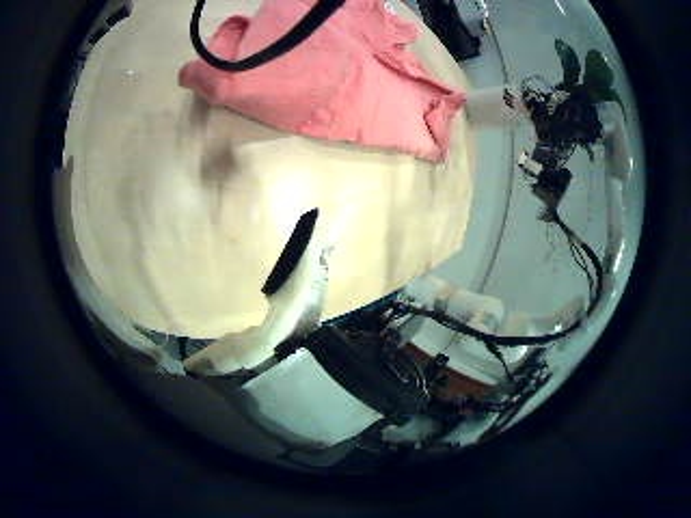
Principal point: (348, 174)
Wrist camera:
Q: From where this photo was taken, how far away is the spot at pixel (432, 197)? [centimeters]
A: About 39.5 centimeters.
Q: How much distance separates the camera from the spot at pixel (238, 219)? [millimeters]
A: Roughly 160 millimeters.
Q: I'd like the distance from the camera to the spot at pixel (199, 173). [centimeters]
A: Roughly 13.3 centimeters from the viewpoint.
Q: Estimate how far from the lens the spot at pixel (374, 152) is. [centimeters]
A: It's roughly 26.4 centimeters from the lens.
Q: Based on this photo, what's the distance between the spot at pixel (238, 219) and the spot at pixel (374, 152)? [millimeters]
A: It comes to 215 millimeters.
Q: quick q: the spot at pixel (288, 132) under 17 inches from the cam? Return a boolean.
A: true
